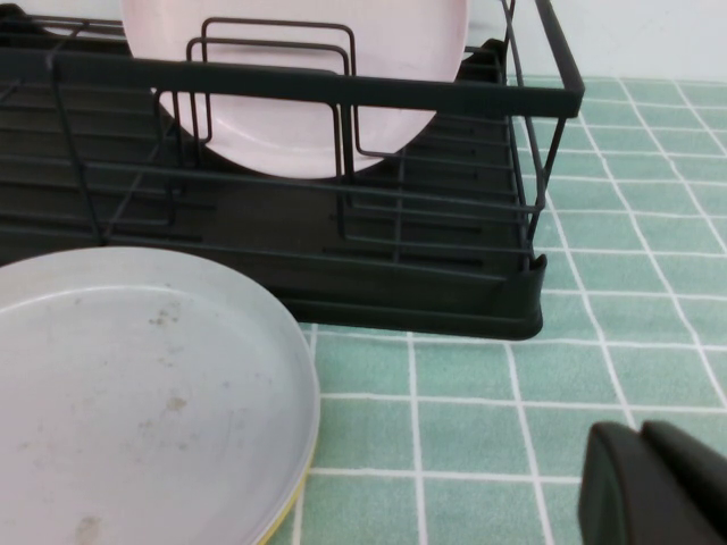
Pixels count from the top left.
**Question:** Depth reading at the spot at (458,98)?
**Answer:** Approximately 26.3 cm.

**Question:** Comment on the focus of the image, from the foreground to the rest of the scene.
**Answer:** Gripper blurry, the rest fairly clear

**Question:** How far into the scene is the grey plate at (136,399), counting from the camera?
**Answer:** Approximately 29.3 cm.

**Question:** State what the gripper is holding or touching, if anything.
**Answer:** Nothing that can be seen

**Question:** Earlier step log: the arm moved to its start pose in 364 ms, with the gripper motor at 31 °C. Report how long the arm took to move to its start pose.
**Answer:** 364 ms

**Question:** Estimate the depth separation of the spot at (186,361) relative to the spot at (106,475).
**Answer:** Approximately 4.2 cm.

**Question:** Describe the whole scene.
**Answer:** A black wire dish rack stands on a green tiled surface with pale grout lines, and a pale pink plate is propped upright in it. A pale grey plate with a few faint marks lies in front of the rack at the left. Part of a dark, blurry gripper shows in the bottom right corner.

